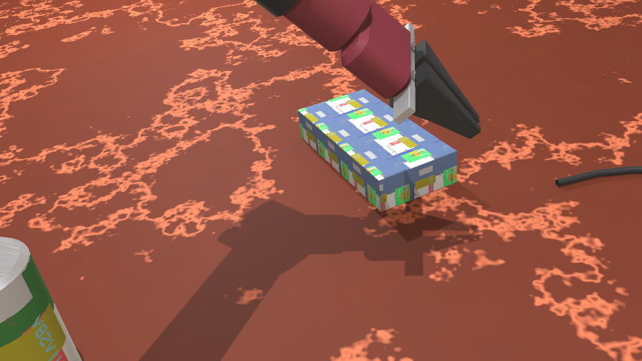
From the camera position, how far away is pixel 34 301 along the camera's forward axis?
0.37m

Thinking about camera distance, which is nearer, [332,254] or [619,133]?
[332,254]

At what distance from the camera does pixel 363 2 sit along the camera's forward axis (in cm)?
37.7

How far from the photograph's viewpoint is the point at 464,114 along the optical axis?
0.42 metres

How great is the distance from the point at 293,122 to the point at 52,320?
1.355 ft

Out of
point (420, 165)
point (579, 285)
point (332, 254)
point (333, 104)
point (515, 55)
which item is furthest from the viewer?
point (515, 55)

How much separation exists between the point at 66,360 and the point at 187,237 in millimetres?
184

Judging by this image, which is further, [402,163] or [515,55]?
[515,55]

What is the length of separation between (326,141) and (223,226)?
0.14 meters

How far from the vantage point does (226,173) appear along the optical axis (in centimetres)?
65.9

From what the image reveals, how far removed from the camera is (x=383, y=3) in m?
1.10

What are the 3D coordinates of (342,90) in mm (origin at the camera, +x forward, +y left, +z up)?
(805, -28, 119)

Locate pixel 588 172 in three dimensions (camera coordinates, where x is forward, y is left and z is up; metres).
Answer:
(0.575, -0.254, 0.008)

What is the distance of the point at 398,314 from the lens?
1.505ft

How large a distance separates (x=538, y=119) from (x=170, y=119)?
453 millimetres

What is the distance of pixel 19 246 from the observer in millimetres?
377

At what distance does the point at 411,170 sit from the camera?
0.56m
